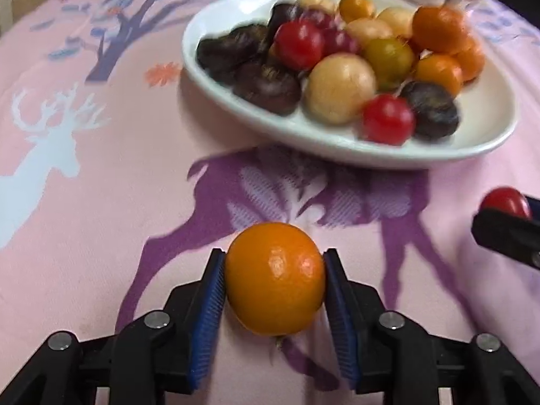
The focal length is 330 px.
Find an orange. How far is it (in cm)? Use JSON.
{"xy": [273, 263], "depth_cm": 10.4}
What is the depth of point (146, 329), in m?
0.074
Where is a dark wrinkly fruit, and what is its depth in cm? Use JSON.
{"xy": [432, 105], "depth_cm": 17.8}
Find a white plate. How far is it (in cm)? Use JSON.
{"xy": [486, 102], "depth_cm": 21.0}
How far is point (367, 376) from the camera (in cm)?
6.5
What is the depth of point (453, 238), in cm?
15.3
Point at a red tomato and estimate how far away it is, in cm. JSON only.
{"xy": [388, 116], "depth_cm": 16.3}
